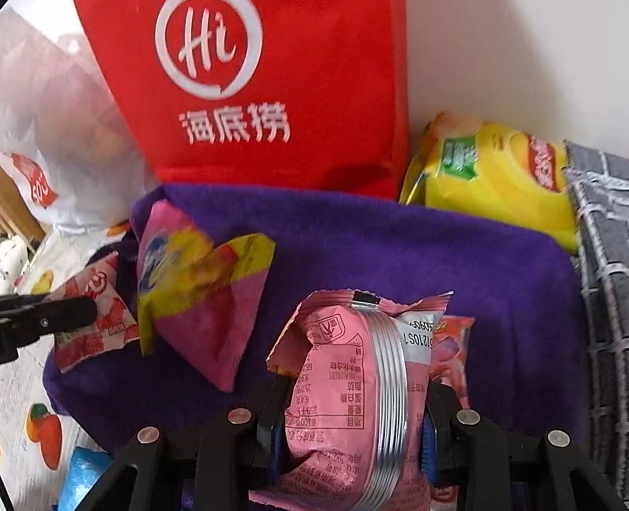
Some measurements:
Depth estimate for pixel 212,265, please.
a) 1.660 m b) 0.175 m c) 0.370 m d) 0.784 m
b)
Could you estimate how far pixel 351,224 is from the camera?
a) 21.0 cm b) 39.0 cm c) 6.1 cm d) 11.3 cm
a)
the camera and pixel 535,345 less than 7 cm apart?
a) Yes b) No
b)
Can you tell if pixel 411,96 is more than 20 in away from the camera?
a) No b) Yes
a)
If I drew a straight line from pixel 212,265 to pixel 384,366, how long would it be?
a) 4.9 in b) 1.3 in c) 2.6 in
a)
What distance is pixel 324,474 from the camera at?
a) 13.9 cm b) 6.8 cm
b)
